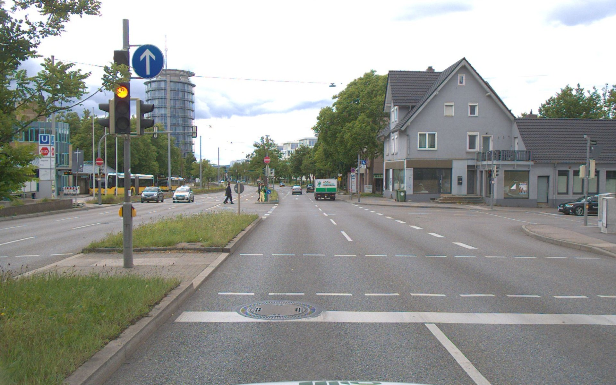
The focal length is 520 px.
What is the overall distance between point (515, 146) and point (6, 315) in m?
46.0

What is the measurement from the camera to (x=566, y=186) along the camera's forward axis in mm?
42077

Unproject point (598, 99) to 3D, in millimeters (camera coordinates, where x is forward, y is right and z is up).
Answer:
(59840, 32982, 9908)

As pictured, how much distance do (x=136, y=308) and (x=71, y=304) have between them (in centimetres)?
65

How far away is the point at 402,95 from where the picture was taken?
160 ft

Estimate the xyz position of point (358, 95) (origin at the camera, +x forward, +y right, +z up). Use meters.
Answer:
(63.55, 5.60, 10.98)

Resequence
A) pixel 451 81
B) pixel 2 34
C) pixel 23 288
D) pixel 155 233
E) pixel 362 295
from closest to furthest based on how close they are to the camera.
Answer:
pixel 2 34 → pixel 23 288 → pixel 362 295 → pixel 155 233 → pixel 451 81

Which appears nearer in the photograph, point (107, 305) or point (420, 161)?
point (107, 305)

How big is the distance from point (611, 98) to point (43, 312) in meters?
65.5

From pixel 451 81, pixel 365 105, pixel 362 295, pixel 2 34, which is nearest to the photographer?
pixel 2 34

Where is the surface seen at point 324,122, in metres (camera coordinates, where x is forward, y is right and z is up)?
(64.03, 1.37, 7.90)

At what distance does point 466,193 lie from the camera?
4586 cm

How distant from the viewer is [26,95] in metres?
5.41

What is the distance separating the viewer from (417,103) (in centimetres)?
4823

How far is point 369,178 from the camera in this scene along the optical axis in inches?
3009

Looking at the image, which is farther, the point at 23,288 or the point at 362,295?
the point at 362,295

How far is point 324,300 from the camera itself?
23.0ft

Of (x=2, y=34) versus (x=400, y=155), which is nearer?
(x=2, y=34)

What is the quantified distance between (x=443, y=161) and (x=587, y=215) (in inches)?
784

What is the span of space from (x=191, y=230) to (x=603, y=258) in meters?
9.88

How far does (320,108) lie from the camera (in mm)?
66228

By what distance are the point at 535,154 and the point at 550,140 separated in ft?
8.63

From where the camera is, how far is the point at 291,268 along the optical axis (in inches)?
381
